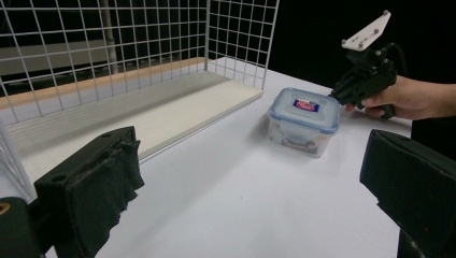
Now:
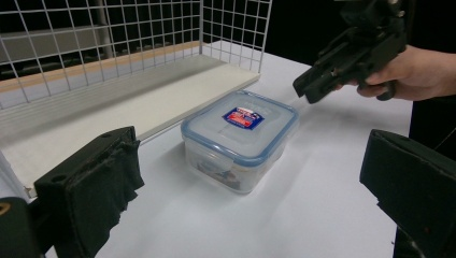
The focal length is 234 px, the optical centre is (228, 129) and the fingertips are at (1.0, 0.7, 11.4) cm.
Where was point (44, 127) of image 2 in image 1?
[57, 140]
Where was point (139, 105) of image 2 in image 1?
[147, 120]
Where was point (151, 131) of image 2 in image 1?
[159, 145]
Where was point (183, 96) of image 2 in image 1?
[190, 111]
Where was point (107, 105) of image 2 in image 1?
[116, 120]
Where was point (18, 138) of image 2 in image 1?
[33, 150]
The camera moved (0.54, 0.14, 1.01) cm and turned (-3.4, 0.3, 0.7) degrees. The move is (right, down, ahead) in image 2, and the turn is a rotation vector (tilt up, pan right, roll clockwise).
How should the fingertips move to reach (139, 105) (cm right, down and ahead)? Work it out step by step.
Match in image 1: (147, 120)
Lens distortion: small
With the camera's turn undone = (147, 120) rotated by (3.4, -0.3, -0.7) degrees = (145, 107)
Disparity in x = 145 − 139 = 6 px, too small to triangulate
Depth ≈ 32.1 cm
Right of the camera = (x − centre x) × depth / focal length = (139 − 228) × 32.1 / 234 = -12.2 cm
Down from the camera = (y − centre y) × depth / focal length = (105 − 129) × 32.1 / 234 = -3.3 cm
From the fingertips = (right, down, depth) − fingertips = (-12.2, -3.3, 32.1) − (1.0, 0.7, 11.4) = (-13.2, -4.0, 20.7) cm
Between the fingers? no
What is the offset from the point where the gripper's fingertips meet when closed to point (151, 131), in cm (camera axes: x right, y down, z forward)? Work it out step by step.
Match in image 1: (159, 145)
Lens distortion: small
With the camera's turn undone = (159, 145) rotated by (3.4, -0.3, -0.7) degrees = (158, 132)
Disparity in x = 158 − 151 = 7 px, too small to triangulate
Depth ≈ 28.2 cm
Right of the camera = (x − centre x) × depth / focal length = (151 − 228) × 28.2 / 234 = -9.3 cm
Down from the camera = (y − centre y) × depth / focal length = (131 − 129) × 28.2 / 234 = 0.2 cm
From the fingertips = (right, down, depth) − fingertips = (-9.3, 0.2, 28.2) − (1.0, 0.7, 11.4) = (-10.3, -0.5, 16.8) cm
Between the fingers? no
